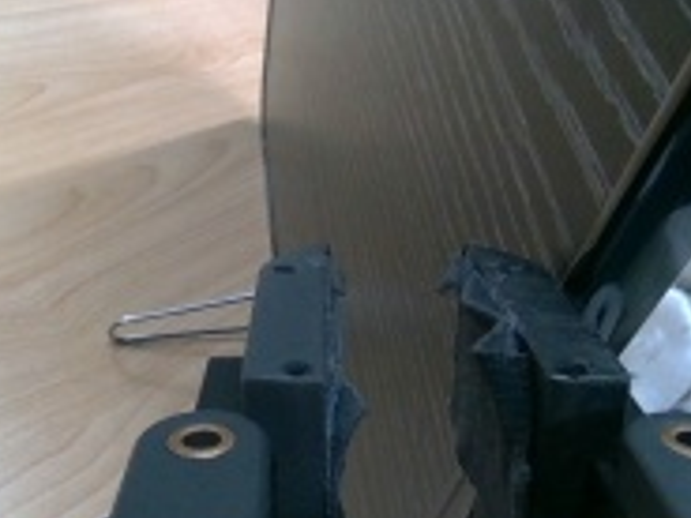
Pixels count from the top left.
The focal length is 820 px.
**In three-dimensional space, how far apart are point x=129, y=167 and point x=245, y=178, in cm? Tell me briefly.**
The actual distance between point x=129, y=167 and point x=245, y=178 is close to 6.0 cm.

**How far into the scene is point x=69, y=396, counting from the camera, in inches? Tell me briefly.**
The distance from the camera to point x=69, y=396 is 11.4 in.

